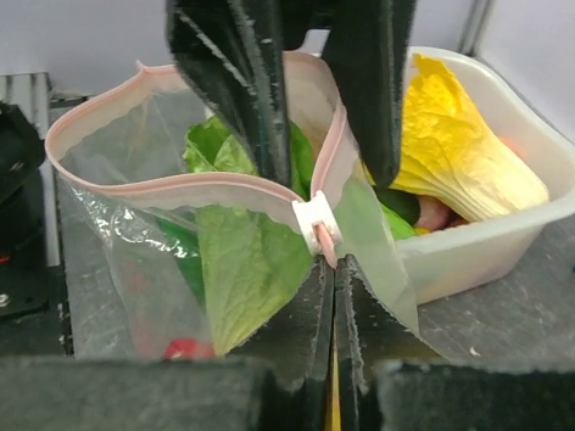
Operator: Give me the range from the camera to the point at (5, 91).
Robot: ~74.0 centimetres.
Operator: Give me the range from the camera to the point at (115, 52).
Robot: ~78.4 centimetres.
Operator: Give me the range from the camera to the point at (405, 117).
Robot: ~44.8 centimetres.
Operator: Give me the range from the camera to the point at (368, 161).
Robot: ~20.4 centimetres.
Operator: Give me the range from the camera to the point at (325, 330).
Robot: ~9.3 centimetres.
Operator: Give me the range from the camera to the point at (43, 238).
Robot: ~56.0 centimetres.
